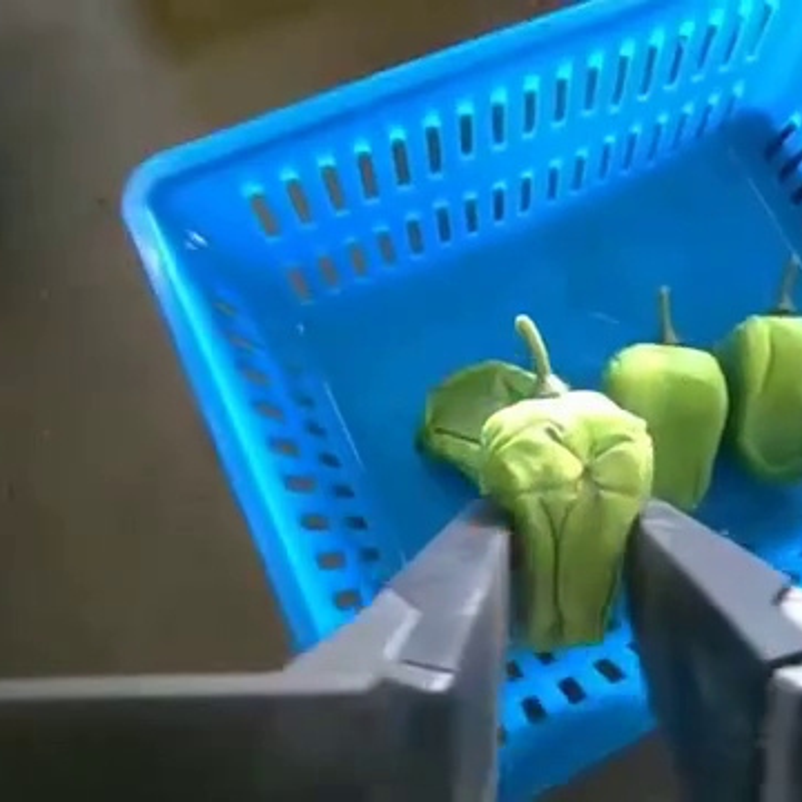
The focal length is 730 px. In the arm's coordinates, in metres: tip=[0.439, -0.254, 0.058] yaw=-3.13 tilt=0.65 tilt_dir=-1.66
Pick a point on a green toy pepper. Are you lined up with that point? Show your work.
Green toy pepper: pixel (562, 482)
Where the gripper would land if it went straight down: (581, 526)
Error right in the image ≈ -0.004 m
Error up in the image ≈ 0.004 m
Image right, in the arm's axes = (cos(yaw), sin(yaw)) = (cos(-3.13), sin(-3.13)) = (-1.000, -0.012)
Image up, in the arm's axes = (-sin(yaw), cos(yaw)) = (0.012, -1.000)
Move = error right * image right + error up * image up = -0.004 * (-1.000, -0.012) + 0.004 * (0.012, -1.000) = (0.004, -0.004) m
New position = tip + move = (0.439, -0.254) + (0.004, -0.004) = (0.443, -0.258) m
Distance to move = sqrt(0.004^2 + (-0.004)^2) = 0.006 m
Lined up (within 0.02 m)? 0.006 < 0.02, so yes
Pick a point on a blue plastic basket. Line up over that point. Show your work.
Blue plastic basket: pixel (319, 246)
Where the gripper would land if it went straight down: (581, 526)
Error right in the image ≈ -0.048 m
Error up in the image ≈ 0.061 m
Image right, in the arm's axes = (cos(yaw), sin(yaw)) = (cos(-3.13), sin(-3.13)) = (-1.000, -0.012)
Image up, in the arm's axes = (-sin(yaw), cos(yaw)) = (0.012, -1.000)
Move = error right * image right + error up * image up = -0.048 * (-1.000, -0.012) + 0.061 * (0.012, -1.000) = (0.049, -0.060) m
New position = tip + move = (0.439, -0.254) + (0.049, -0.060) = (0.488, -0.314) m
Distance to move = sqrt(0.049^2 + (-0.060)^2) = 0.077 m
Lined up already (within 0.02 m)? 0.077 >= 0.02, so no
